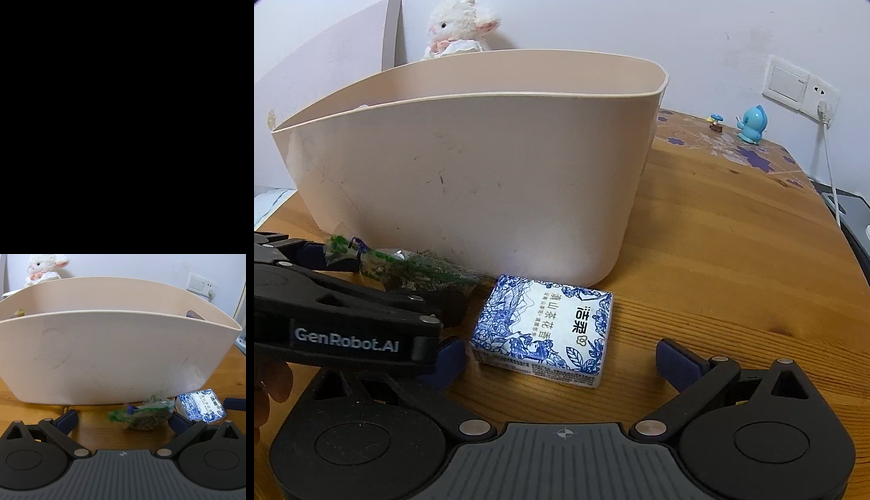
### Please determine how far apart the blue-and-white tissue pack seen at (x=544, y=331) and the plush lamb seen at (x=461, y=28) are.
0.514 m

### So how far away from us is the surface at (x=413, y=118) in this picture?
0.093 m

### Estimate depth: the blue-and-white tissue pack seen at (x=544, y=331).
0.128 m

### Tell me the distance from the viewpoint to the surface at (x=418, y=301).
0.101 m

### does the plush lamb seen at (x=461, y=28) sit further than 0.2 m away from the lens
Yes

